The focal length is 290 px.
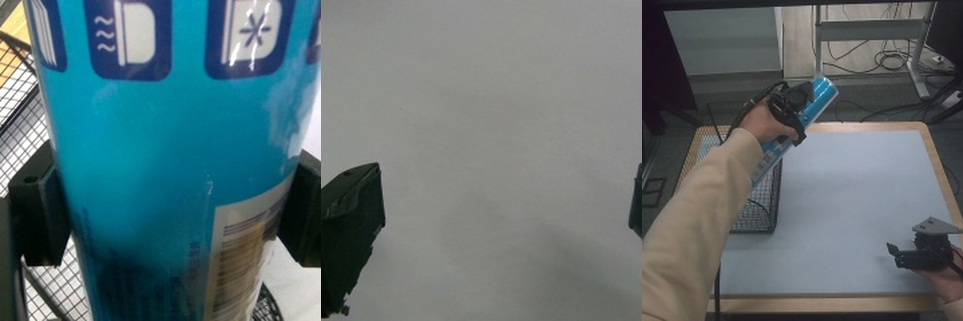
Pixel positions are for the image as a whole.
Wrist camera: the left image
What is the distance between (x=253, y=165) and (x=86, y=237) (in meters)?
0.046

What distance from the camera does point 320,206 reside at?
0.079 metres

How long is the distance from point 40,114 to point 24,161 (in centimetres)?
5.7

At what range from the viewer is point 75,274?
12.65 inches

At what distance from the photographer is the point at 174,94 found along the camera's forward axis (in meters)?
0.052

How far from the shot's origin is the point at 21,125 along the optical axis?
321 mm

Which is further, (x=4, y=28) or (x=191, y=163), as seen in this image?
(x=4, y=28)

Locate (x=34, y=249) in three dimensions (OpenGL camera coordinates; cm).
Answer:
(-3.5, -2.5, -7.9)

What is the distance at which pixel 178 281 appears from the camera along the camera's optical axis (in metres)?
0.074

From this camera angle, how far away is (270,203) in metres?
0.073

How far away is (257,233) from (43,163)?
0.062 metres

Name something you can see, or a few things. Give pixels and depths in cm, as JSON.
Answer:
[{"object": "blue tube", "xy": [173, 134], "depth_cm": 5.6}]

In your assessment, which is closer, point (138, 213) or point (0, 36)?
point (138, 213)

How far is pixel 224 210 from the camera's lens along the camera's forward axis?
0.066 metres

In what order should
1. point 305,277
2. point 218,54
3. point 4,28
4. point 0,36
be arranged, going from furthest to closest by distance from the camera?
1. point 4,28
2. point 305,277
3. point 0,36
4. point 218,54

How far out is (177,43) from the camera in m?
0.048

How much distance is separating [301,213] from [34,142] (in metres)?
0.299

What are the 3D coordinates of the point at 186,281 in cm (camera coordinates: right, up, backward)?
(0.7, -3.1, -7.5)
